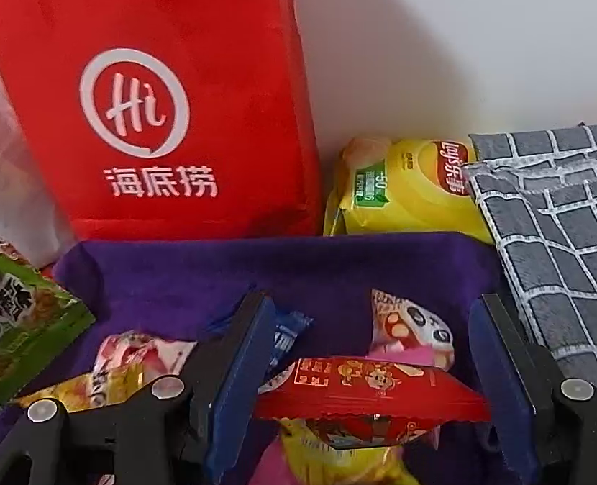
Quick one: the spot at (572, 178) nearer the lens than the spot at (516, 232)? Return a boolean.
false
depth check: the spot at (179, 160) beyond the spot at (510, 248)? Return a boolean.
true
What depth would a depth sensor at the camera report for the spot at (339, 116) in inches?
15.5 inches
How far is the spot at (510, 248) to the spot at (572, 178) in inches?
4.6 inches
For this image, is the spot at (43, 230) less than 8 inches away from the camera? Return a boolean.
false
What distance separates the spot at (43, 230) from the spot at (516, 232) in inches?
16.0 inches
